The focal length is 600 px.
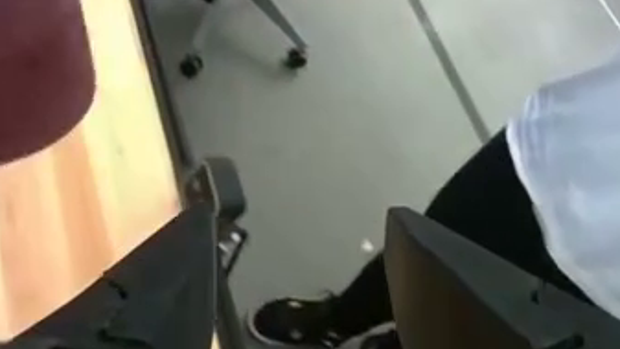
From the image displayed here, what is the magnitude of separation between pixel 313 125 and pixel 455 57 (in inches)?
34.90

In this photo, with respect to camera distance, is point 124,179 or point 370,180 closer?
point 124,179

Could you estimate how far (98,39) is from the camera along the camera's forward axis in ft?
1.666

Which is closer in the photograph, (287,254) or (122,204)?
(122,204)

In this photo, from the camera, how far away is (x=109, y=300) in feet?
0.226

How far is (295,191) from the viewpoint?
168.6 centimetres

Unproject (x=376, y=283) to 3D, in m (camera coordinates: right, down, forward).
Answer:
(0.141, 0.237, 1.351)

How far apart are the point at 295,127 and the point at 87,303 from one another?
5.708 feet

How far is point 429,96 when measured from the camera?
2.229 metres

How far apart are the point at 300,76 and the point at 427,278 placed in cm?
185.5

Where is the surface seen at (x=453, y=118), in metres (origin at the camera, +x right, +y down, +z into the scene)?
(0.520, -0.210, 2.236)

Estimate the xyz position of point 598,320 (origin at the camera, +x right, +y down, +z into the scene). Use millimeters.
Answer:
(31, 16, 70)

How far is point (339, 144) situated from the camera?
186.9cm

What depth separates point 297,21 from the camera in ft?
6.670

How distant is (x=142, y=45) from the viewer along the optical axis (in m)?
0.532

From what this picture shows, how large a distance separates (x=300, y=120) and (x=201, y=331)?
5.742 ft

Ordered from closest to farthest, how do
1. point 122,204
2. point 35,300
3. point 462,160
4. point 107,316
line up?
point 107,316 < point 35,300 < point 122,204 < point 462,160

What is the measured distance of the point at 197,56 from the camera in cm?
168.5

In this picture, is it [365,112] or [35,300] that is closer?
[35,300]

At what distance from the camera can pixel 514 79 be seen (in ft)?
8.528

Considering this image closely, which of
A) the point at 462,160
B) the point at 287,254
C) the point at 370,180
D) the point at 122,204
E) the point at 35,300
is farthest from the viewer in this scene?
the point at 462,160

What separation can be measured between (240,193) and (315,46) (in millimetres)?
1640

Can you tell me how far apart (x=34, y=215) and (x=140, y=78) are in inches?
6.39
